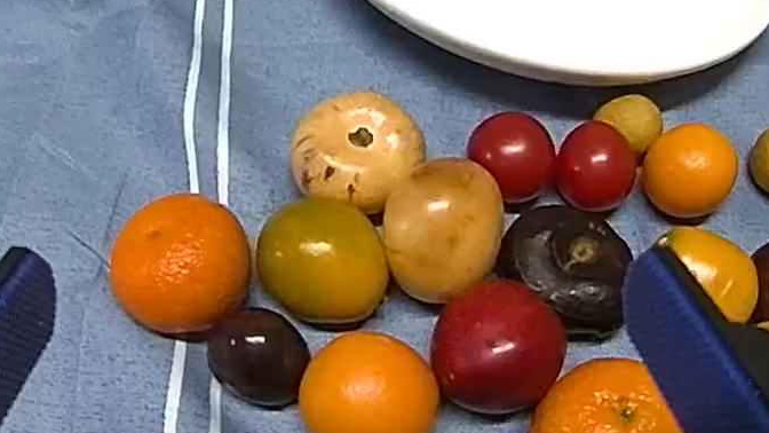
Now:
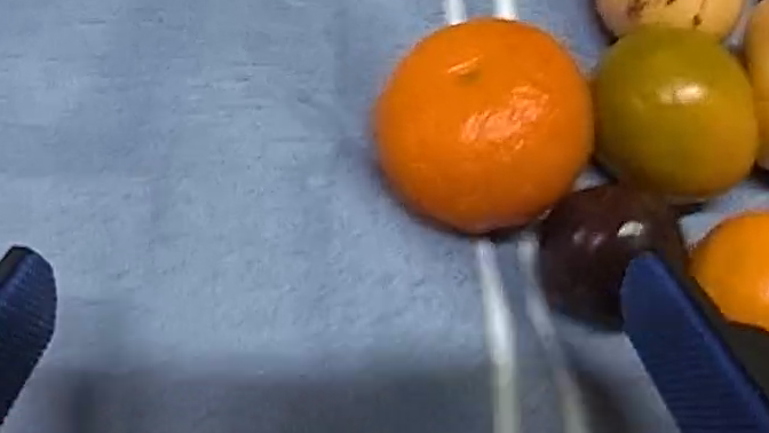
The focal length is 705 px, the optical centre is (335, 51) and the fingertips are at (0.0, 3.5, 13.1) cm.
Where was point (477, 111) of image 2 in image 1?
[153, 258]
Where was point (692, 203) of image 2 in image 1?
[333, 325]
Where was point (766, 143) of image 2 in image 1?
[396, 282]
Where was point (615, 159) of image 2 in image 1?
[270, 291]
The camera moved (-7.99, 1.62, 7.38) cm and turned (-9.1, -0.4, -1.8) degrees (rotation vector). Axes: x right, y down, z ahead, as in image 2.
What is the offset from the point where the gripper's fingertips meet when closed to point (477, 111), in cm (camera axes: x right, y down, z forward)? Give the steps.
Same point in image 1: (153, 258)
Lens distortion: small
With the camera's turn undone = (153, 258) rotated by (9.1, 0.4, 1.8) degrees = (160, 135)
Shift in x = 160 - 477 = -317 px
Pixels from centre = 160 - 335 = -175 px
Depth = (focal length × move right - pixels from centre × move ahead) / shift = (705 × (-7.99) - (-175) × 7.38) / (-317) = (-5632.95 - (-1291.5)) / (-317) = -4341.45 / (-317) = 13.7 cm
Right of the camera = (x - centre x) × depth / focal length = (477 - 335) × 13.7 / 705 = 2.8 cm
Down from the camera = (y - centre y) × depth / focal length = (111 - 51) × 13.7 / 705 = 1.2 cm
Offset = (right, down, depth) - fingertips = (2.8, 1.2, 13.7) - (0.0, 3.5, 13.1) = (2.8, -2.3, 0.6) cm
Would closing now pinch that exact spot? no
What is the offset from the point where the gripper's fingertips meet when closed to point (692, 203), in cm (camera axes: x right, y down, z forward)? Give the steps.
Same point in image 1: (333, 325)
Lens distortion: too large to triangulate
Depth by eye ≈ 13.8 cm
Right of the camera ≈ 7.9 cm
Down from the camera ≈ 3.3 cm
Offset = (right, down, depth) - fingertips = (7.9, 3.3, 13.8) - (0.0, 3.5, 13.1) = (7.9, -0.2, 0.7) cm
Would closing now pinch that exact spot? no
